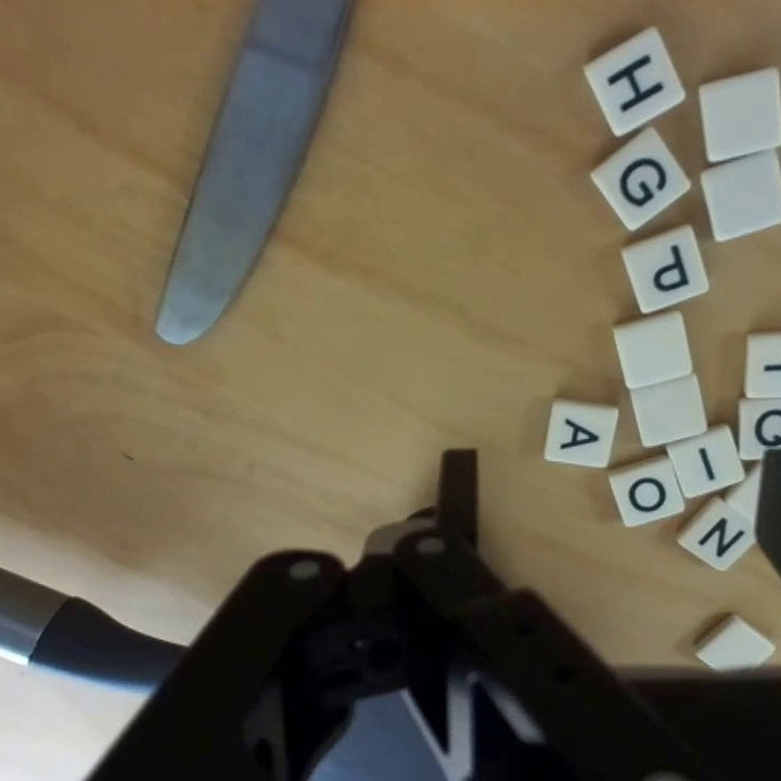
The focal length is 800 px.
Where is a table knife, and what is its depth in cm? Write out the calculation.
Position in the image: (252, 163)
Edges: (205, 152), (294, 183)
Apparent size = sqrt((294 - 205)^2 + (183 - 152)^2) = 94 px
Real size ≈ 2.3 cm
Depth = focal length * real size / apparent size = 800 * 2.3 / 94 = 19.6 cm
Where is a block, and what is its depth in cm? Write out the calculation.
Position in the image: (581, 434)
Edges: (547, 429), (613, 438)
Apparent size = sqrt((613 - 547)^2 + (438 - 429)^2) = 67 px
Real size ≈ 1.9 cm
Depth = focal length * real size / apparent size = 800 * 1.9 / 67 = 22.7 cm
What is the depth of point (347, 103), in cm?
19.8
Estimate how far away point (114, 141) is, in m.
0.204
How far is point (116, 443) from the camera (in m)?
0.237
